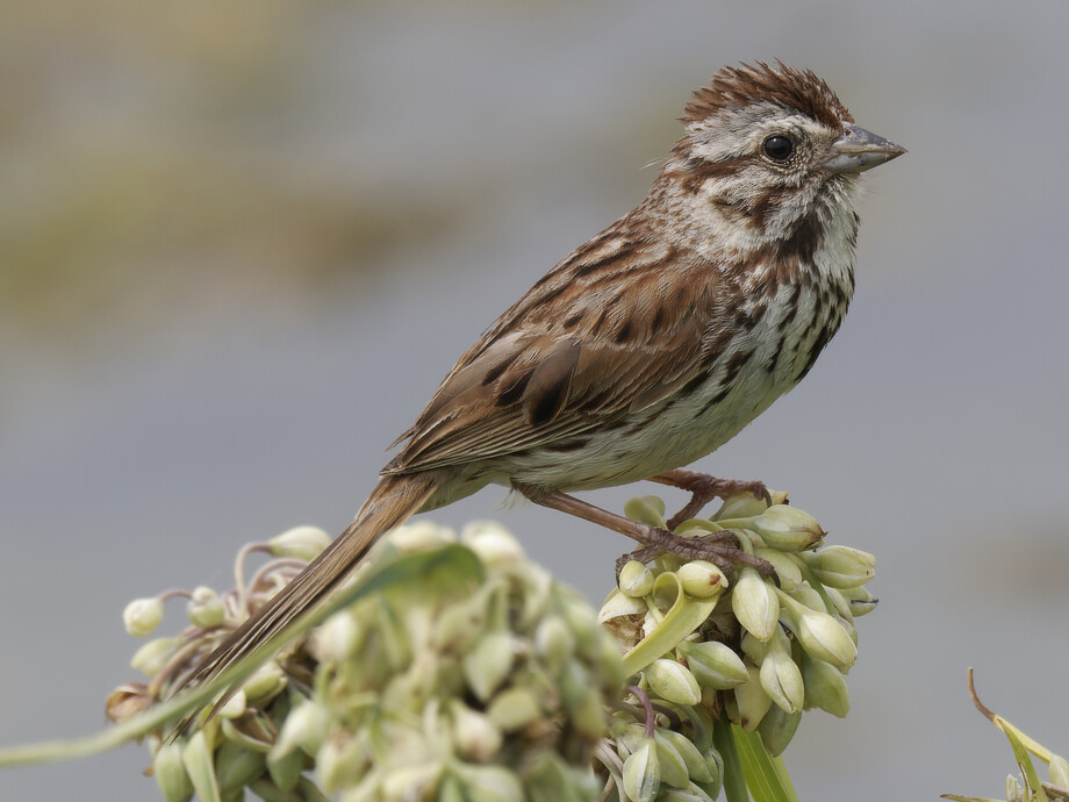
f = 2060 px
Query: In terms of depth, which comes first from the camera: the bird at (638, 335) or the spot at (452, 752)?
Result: the spot at (452, 752)
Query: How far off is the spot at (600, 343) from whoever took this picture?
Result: 34.3 cm
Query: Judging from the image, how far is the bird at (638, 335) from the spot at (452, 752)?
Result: 18.6 cm
